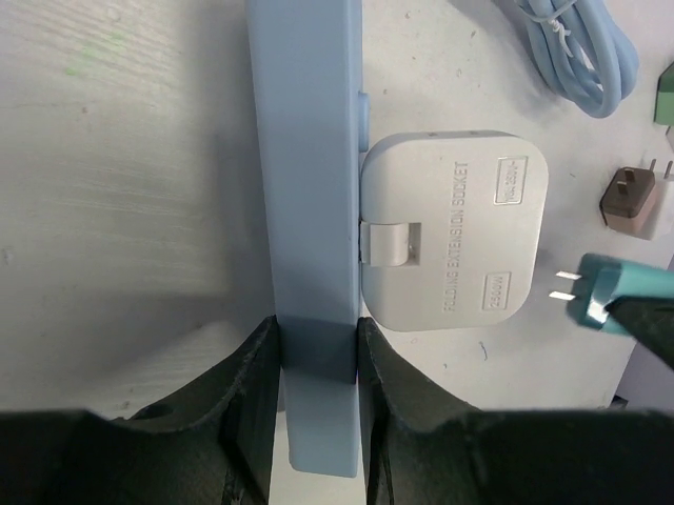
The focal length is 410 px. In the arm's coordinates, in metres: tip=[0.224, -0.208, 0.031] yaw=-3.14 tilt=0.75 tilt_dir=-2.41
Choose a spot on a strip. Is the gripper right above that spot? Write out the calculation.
Strip: pixel (305, 159)
Where the gripper would land: (321, 323)
Offset right in the picture ≈ -0.013 m
Offset up in the picture ≈ 0.061 m
Picture right, in the arm's axes = (cos(yaw), sin(yaw)) = (cos(-3.14), sin(-3.14)) = (-1.000, -0.002)
Picture up, in the arm's axes = (-sin(yaw), cos(yaw)) = (0.002, -1.000)
Move = offset right · picture right + offset up · picture up = -0.013 · (-1.000, -0.002) + 0.061 · (0.002, -1.000) = (0.013, -0.061) m
New position = tip + move = (0.224, -0.208) + (0.013, -0.061) = (0.237, -0.269) m
Distance to move = √(0.013² + (-0.061)²) = 0.062 m
Lined up (within 0.02 m)? 0.062 ≥ 0.02, so no
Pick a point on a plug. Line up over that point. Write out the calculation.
Plug: pixel (622, 295)
Where the gripper would land: (321, 323)
Offset right in the picture ≈ 0.176 m
Offset up in the picture ≈ -0.023 m, ignoring height (the point only appears above the landing spot because of the viewpoint)
Picture right, in the arm's axes = (cos(yaw), sin(yaw)) = (cos(-3.14), sin(-3.14)) = (-1.000, -0.002)
Picture up, in the arm's axes = (-sin(yaw), cos(yaw)) = (0.002, -1.000)
Move = offset right · picture right + offset up · picture up = 0.176 · (-1.000, -0.002) + (-0.023) · (0.002, -1.000) = (-0.176, 0.023) m
New position = tip + move = (0.224, -0.208) + (-0.176, 0.023) = (0.048, -0.185) m
Distance to move = √((-0.176)² + 0.023²) = 0.177 m
Already lined up (within 0.02 m)? 0.177 ≥ 0.02, so no
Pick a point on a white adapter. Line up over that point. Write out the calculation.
White adapter: pixel (454, 227)
Where the gripper would land: (321, 323)
Offset right in the picture ≈ 0.024 m
Offset up in the picture ≈ 0.041 m
Picture right, in the arm's axes = (cos(yaw), sin(yaw)) = (cos(-3.14), sin(-3.14)) = (-1.000, -0.002)
Picture up, in the arm's axes = (-sin(yaw), cos(yaw)) = (0.002, -1.000)
Move = offset right · picture right + offset up · picture up = 0.024 · (-1.000, -0.002) + 0.041 · (0.002, -1.000) = (-0.024, -0.041) m
New position = tip + move = (0.224, -0.208) + (-0.024, -0.041) = (0.200, -0.249) m
Distance to move = √((-0.024)² + (-0.041)²) = 0.048 m
Already lined up (within 0.02 m)? 0.048 ≥ 0.02, so no
